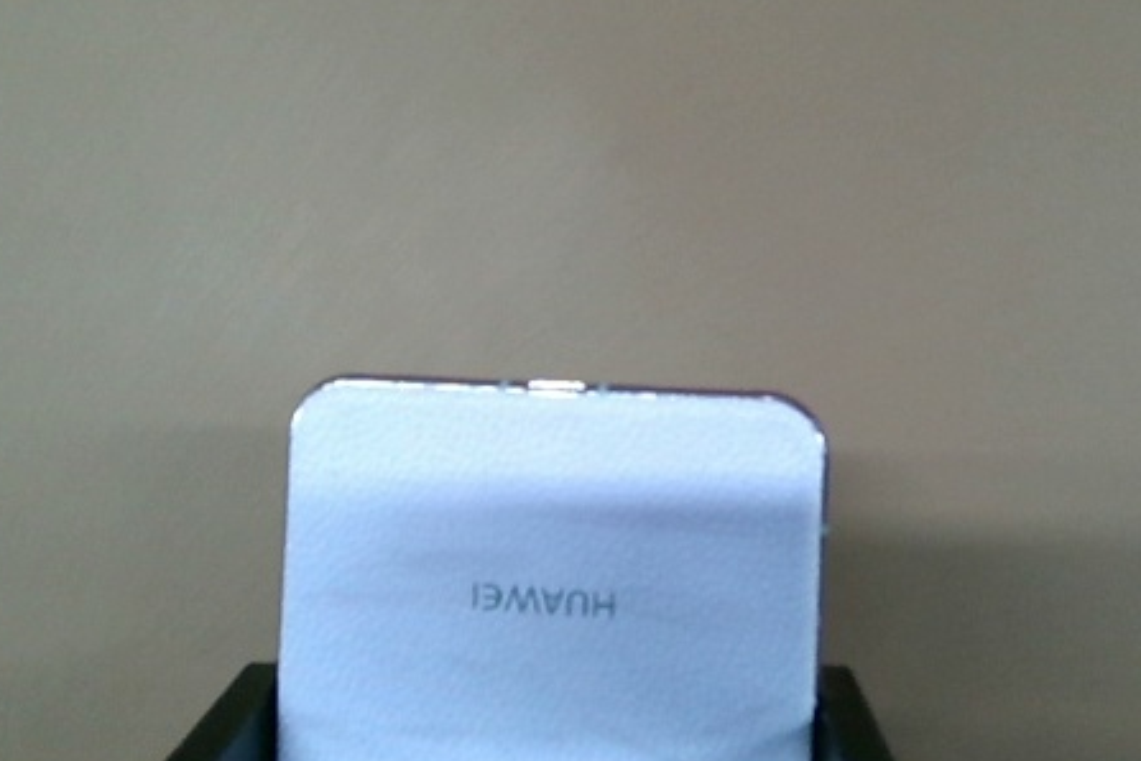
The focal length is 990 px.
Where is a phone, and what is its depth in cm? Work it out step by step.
Position in the image: (550, 606)
Opposite edges: (279, 661), (815, 679)
Apparent span = √((815 - 279)² + (679 - 661)²) = 536 px
True span ≈ 7.3 cm
Distance from the camera = focal length · true span / apparent span = 990 · 7.3 / 536 = 13.5 cm
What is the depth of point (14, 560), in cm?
21.0
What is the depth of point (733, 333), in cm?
21.4
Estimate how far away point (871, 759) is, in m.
0.123
